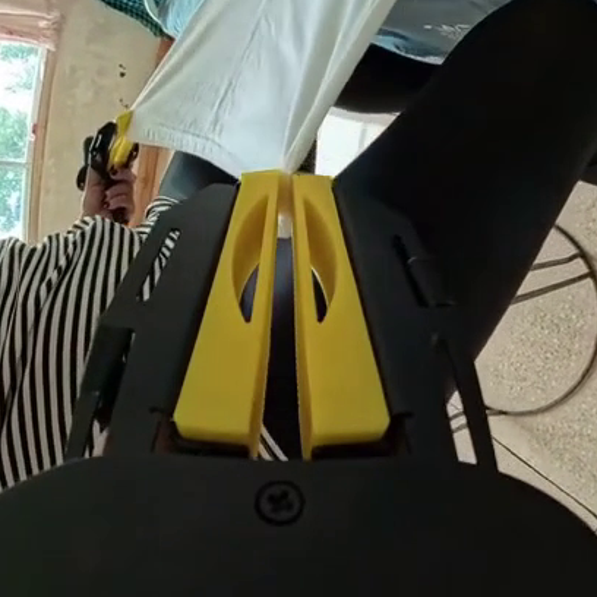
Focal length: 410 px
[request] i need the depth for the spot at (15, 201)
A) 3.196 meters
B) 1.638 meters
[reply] A)
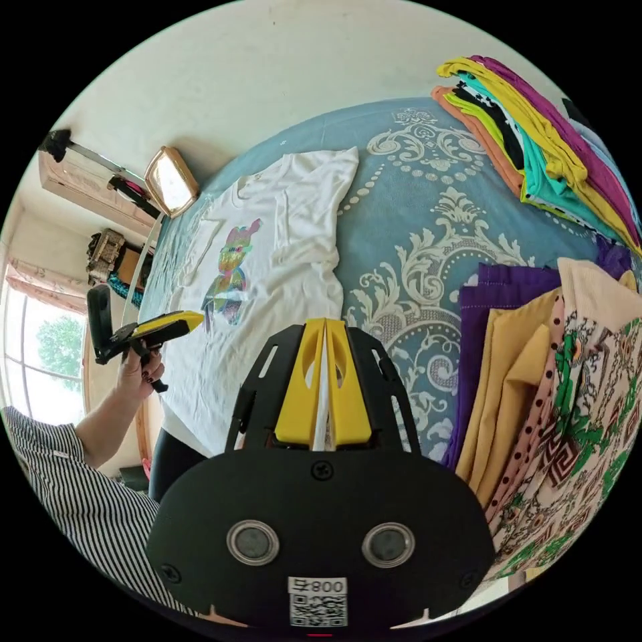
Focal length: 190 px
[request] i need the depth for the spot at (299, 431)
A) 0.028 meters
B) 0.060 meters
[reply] B)
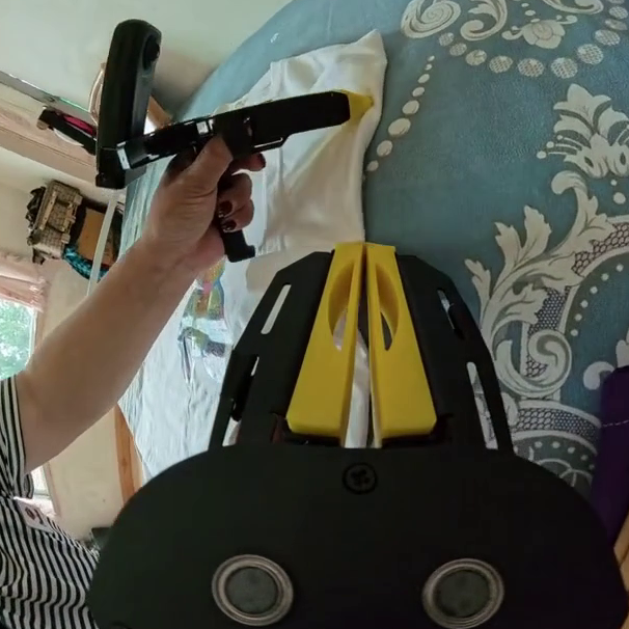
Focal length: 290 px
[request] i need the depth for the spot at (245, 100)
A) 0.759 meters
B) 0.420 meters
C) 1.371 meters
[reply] B)
